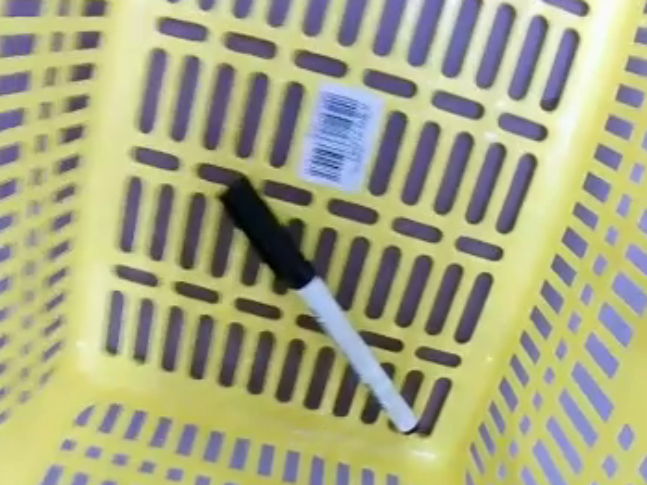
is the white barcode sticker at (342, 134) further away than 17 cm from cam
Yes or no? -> yes
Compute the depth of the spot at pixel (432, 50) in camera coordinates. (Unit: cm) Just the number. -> 25.0
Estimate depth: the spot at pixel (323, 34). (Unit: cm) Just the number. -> 25.0
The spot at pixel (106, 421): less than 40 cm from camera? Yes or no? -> yes
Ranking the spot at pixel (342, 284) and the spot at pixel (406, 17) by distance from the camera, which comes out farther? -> spot at pixel (342, 284)
